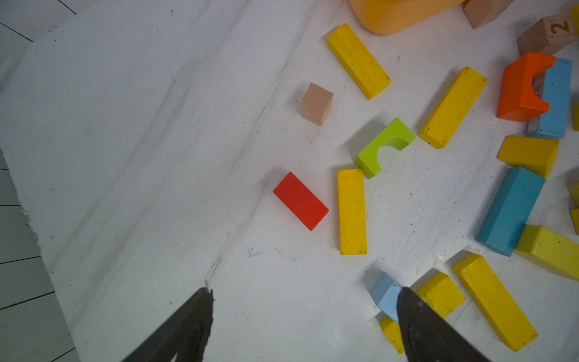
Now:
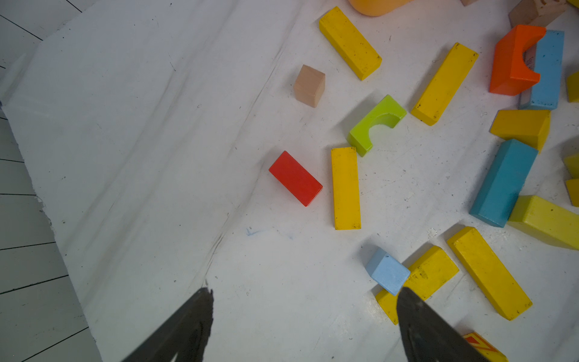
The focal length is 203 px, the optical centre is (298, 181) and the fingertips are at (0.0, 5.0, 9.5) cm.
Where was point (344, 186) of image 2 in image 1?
[350, 209]
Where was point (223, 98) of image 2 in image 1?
[225, 112]
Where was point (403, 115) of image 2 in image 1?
[412, 139]
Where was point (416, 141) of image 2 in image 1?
[423, 164]
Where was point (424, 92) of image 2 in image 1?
[432, 115]
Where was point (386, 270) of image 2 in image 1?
[391, 298]
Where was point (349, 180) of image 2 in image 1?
[356, 204]
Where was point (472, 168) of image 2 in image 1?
[479, 193]
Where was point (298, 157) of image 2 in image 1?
[303, 177]
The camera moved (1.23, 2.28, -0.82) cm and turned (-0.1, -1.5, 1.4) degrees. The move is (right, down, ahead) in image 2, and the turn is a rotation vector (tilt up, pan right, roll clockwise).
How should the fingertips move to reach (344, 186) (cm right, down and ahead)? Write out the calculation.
In image 1: (350, 209)
Lens distortion: small
Corrected for the turn = (350, 209) rotated by (0.1, 1.5, -1.4) degrees = (356, 207)
Disparity in y = 207 - 186 = 21 px
Pixels from centre = 207 - 181 = 26 px
Depth = (focal length * move down - pixels from centre * move ahead) / disparity = (203 * 2.28 - 26 * (-0.82)) / 21 = (462.84 - (-21.32)) / 21 = 484.16 / 21 = 23.1 cm
Right of the camera = (x - centre x) * depth / focal length = (344 - 298) * 23.1 / 203 = 5.2 cm
Down from the camera = (y - centre y) * depth / focal length = (186 - 181) * 23.1 / 203 = 0.6 cm
From the fingertips = (right, down, depth) - fingertips = (5.2, 0.6, 23.1) - (0.0, 5.0, 9.5) = (5.2, -4.4, 13.6) cm
Between the fingers? no
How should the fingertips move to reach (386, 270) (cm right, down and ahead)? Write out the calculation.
In image 1: (391, 298)
Lens distortion: small
Corrected for the turn = (391, 298) rotated by (0.1, 1.5, -1.4) degrees = (400, 297)
Disparity in y = 297 - 270 = 27 px
Pixels from centre = 297 - 181 = 116 px
Depth = (focal length * move down - pixels from centre * move ahead) / disparity = (203 * 2.28 - 116 * (-0.82)) / 27 = (462.84 - (-95.12)) / 27 = 557.96 / 27 = 20.7 cm
Right of the camera ~ 8.9 cm
Down from the camera ~ 8.5 cm
From the fingertips = (right, down, depth) - fingertips = (8.9, 8.5, 20.7) - (0.0, 5.0, 9.5) = (8.9, 3.5, 11.2) cm
Between the fingers? no
